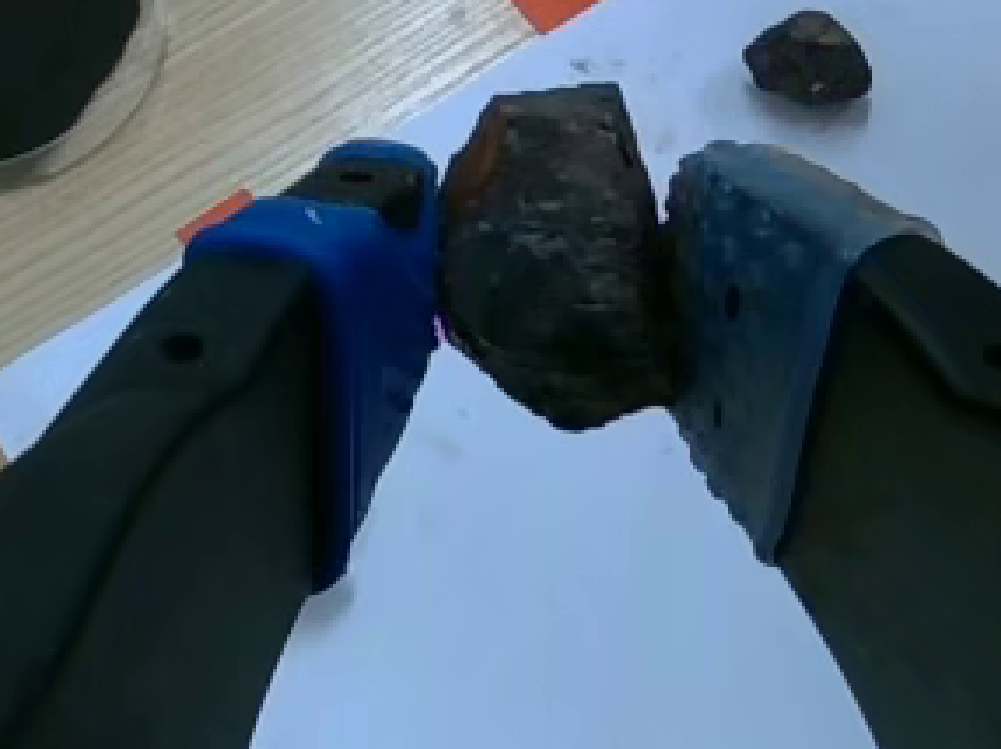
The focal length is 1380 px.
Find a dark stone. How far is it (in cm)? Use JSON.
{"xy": [551, 236], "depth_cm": 14.0}
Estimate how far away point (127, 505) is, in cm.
8.7
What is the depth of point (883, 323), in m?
0.108
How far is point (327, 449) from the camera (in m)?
0.124
